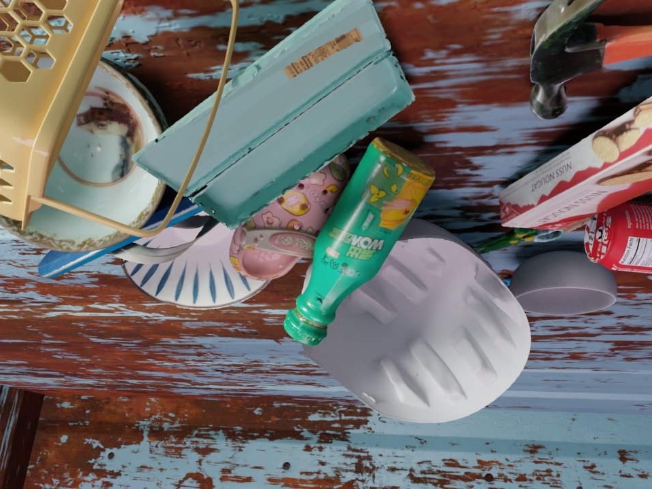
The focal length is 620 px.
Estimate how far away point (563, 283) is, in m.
0.800
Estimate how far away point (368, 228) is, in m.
0.562
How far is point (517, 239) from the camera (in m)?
0.777
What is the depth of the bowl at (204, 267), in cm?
73.0
